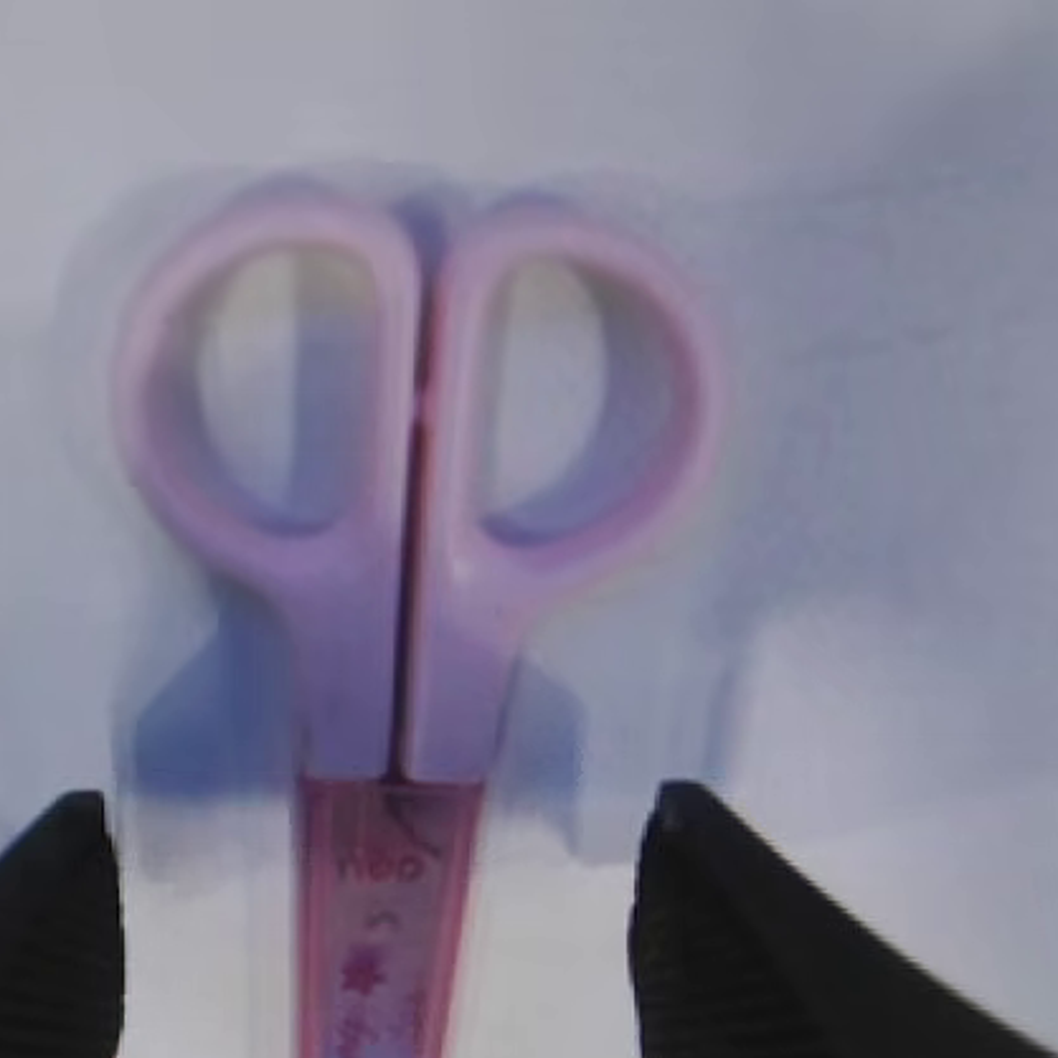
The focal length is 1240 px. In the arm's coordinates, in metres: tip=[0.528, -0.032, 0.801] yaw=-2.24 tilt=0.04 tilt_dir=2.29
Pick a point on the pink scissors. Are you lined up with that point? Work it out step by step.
Pink scissors: pixel (407, 635)
Spot straight below the gripper: (374, 821)
Gap right in the picture ≈ 0.004 m
Gap up in the picture ≈ 0.018 m
Picture right, in the arm's axes = (cos(yaw), sin(yaw)) = (cos(-2.24), sin(-2.24)) = (-0.620, -0.784)
Picture up, in the arm's axes = (-sin(yaw), cos(yaw)) = (0.784, -0.620)
Move = gap right · picture right + gap up · picture up = 0.004 · (-0.620, -0.784) + 0.018 · (0.784, -0.620) = (0.012, -0.014) m
New position = tip + move = (0.528, -0.032) + (0.012, -0.014) = (0.540, -0.046) m
Distance to move = √(0.012² + (-0.014)²) = 0.018 m
Lined up (within 0.02 m)? 0.018 < 0.02, so yes
